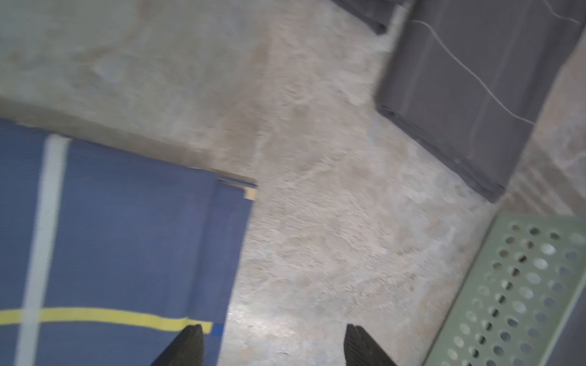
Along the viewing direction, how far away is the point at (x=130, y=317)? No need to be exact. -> Looks like 15 cm.
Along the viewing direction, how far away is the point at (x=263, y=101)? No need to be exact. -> Looks like 17 cm.
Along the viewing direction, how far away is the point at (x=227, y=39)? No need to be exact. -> Looks like 16 cm.
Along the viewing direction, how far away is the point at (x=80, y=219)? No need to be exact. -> Looks like 13 cm.
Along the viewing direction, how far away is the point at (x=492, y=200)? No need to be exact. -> Looks like 27 cm.
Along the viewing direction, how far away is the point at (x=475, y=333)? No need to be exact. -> Looks like 24 cm.
